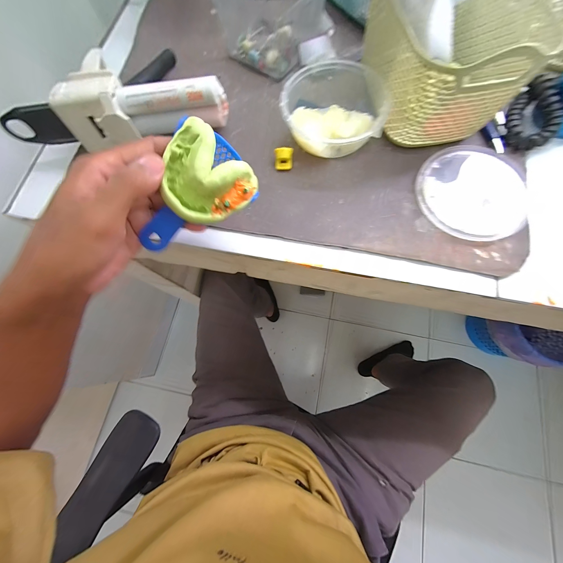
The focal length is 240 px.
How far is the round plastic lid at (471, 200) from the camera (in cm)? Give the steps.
Opposite edges: (414, 193), (527, 193)
True size ≈ 11.2 cm
Size in the image = 527 − 414 = 113 px
Depth = focal length × true size ÷ size in the image = 240 × 11.2 ÷ 113 = 23.8 cm
